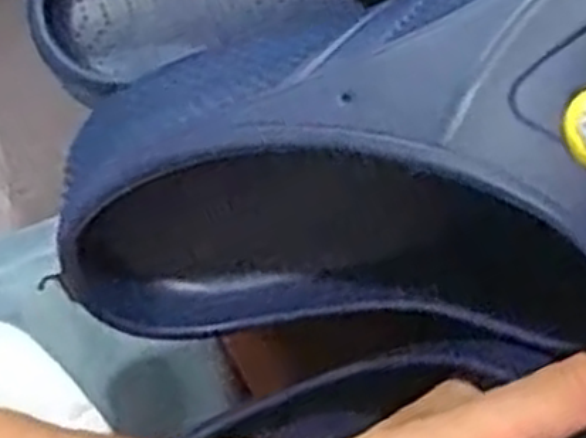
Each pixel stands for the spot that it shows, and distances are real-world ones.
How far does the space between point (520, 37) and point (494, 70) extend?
0.014m

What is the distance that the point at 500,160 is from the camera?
29.4cm

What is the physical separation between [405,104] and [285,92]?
0.125 ft

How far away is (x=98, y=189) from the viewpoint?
33.0 centimetres

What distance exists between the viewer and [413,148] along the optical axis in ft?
0.985

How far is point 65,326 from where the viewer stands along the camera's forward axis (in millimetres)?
529

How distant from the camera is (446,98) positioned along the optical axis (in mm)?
303

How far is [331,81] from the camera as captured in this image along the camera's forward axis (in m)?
0.316

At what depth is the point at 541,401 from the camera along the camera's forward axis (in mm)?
304

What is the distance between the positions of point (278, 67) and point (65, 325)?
248 millimetres

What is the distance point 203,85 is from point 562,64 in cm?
11.3

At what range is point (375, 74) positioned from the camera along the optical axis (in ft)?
1.031

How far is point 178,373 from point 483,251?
8.47 inches

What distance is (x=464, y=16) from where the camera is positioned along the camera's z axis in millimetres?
315

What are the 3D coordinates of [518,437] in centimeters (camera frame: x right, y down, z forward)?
(6.7, 6.5, 30.5)

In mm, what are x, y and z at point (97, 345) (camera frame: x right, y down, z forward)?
(-94, 61, 526)

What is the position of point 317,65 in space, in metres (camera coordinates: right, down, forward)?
(0.008, -0.048, 0.322)

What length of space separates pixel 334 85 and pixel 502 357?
0.346 feet
